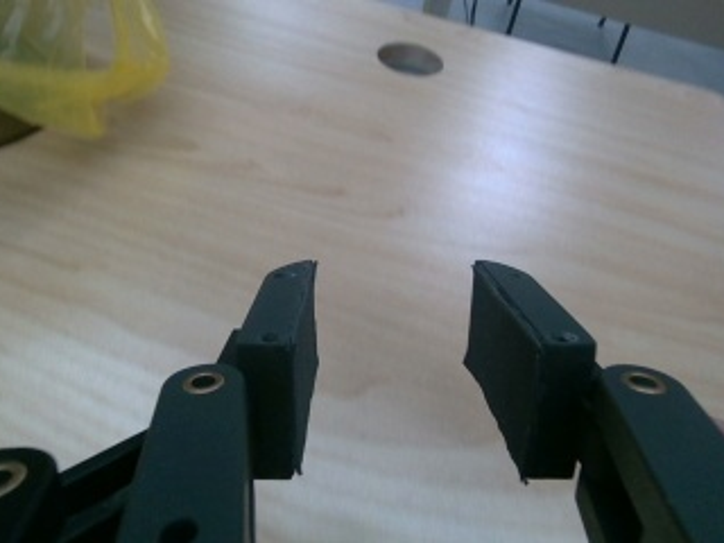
From the viewpoint of this photo, pixel (202,390) is 0.069 metres away.
Depth-wise, pixel (600,28) exceeds pixel (589,200) by 1.840 metres.
The straight-line distance between pixel (600,28) and pixel (107,41) is 2.341 metres.
Measured from the camera, pixel (354,340) is 0.203 metres away.
